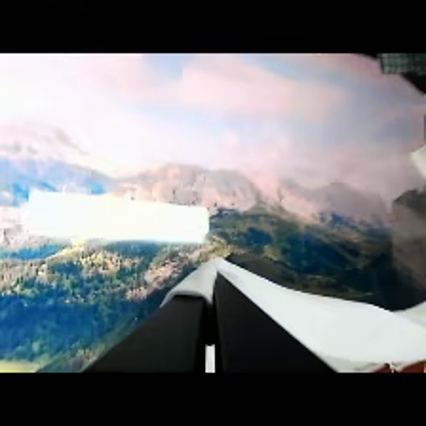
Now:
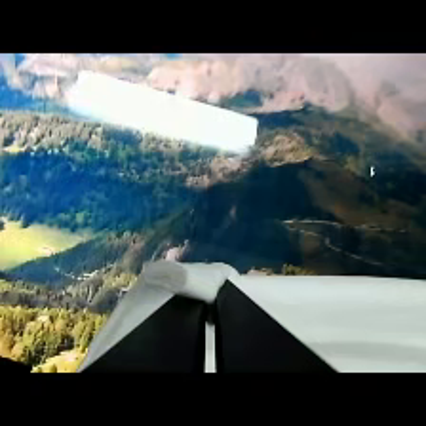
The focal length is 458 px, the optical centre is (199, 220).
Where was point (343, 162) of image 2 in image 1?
[260, 251]
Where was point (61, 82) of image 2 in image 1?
[7, 232]
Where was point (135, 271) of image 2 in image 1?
hidden
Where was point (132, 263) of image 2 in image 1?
hidden
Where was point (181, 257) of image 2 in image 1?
hidden
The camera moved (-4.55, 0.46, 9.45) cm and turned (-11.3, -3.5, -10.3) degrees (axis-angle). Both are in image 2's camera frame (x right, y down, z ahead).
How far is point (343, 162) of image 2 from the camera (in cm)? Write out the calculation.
Same point in image 1: (260, 251)
Lens distortion: small
Corrected for the turn = (260, 251) rotated by (11.3, 3.5, 10.3) degrees = (291, 174)
Parallax in x = 291 - 343 = -52 px
Pixels from centre = 291 - 199 = 92 px
Depth = (focal length × move right - pixels from centre × move ahead) / parallax = (458 × (-4.55) - 92 × 9.45) / (-52) = (-2083.9 - 869.4) / (-52) = -2953.3 / (-52) = 56.8 cm
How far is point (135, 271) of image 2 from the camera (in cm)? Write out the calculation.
Same point in image 1: hidden, so can't triangulate
Depth by eye ≈ 44.7 cm
